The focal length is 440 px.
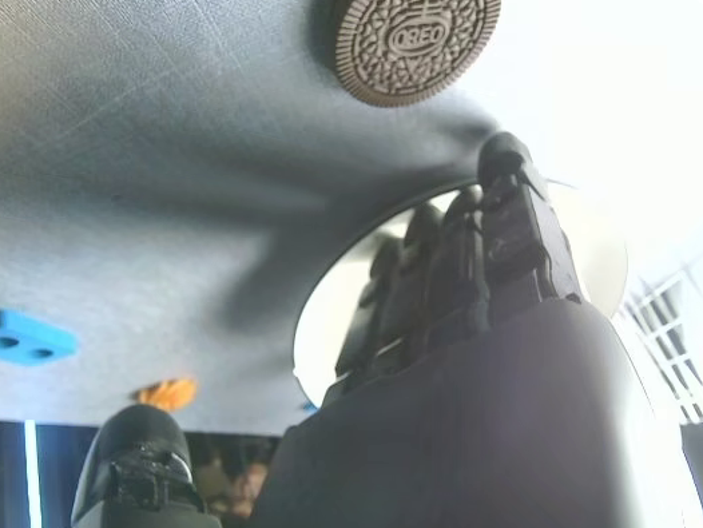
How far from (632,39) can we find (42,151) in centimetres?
18.9

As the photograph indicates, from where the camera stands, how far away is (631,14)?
146 mm

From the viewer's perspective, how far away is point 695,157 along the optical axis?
0.879ft

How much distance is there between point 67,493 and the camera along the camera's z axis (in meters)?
0.532

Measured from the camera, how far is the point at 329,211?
186 millimetres

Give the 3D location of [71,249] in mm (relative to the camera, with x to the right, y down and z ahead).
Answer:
(-98, -5, 155)

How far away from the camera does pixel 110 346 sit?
0.233 m

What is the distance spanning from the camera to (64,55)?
3.88 inches

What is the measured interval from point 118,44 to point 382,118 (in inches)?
3.09

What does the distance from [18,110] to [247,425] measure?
536 millimetres

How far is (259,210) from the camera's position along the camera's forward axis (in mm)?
171

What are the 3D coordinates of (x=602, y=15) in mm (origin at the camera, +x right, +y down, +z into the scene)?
(78, -78, 143)

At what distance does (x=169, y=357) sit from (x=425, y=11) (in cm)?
24.2

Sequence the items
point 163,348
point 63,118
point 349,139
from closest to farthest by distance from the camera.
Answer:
1. point 63,118
2. point 349,139
3. point 163,348

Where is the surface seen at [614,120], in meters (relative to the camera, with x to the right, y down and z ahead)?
(0.117, -0.063, 0.200)

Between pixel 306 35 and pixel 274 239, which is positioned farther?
pixel 274 239

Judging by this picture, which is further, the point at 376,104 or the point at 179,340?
the point at 179,340

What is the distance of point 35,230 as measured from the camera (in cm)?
14.2

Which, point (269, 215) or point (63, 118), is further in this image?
point (269, 215)

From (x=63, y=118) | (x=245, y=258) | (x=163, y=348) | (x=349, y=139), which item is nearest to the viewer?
(x=63, y=118)

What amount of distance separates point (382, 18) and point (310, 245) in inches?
4.39

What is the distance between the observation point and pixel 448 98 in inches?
5.97
